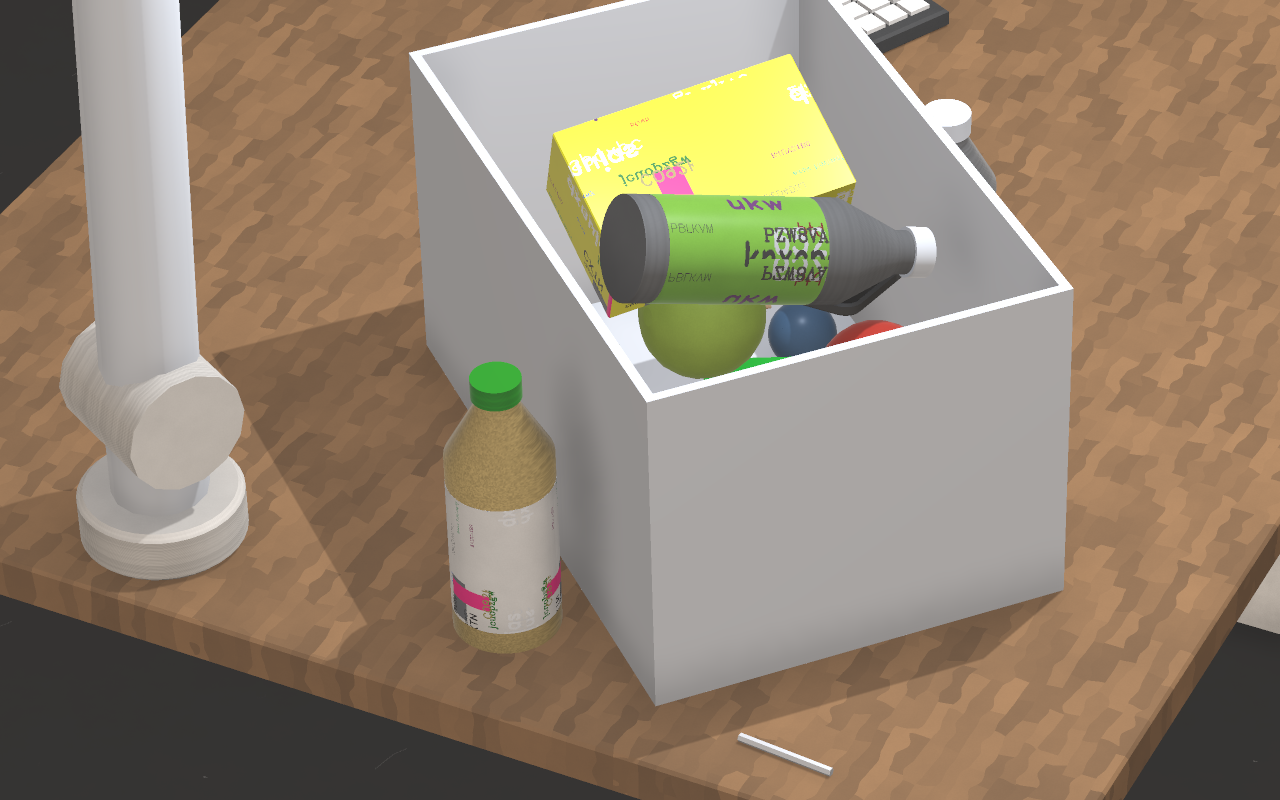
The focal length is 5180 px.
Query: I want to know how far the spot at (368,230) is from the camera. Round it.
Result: about 336 cm
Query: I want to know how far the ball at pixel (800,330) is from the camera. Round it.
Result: about 320 cm
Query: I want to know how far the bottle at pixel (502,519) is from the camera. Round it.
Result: about 296 cm
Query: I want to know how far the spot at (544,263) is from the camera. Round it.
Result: about 297 cm
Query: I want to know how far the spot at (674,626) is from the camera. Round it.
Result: about 295 cm
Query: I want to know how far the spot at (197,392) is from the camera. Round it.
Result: about 302 cm
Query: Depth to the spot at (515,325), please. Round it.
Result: about 306 cm
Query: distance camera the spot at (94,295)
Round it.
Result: about 300 cm
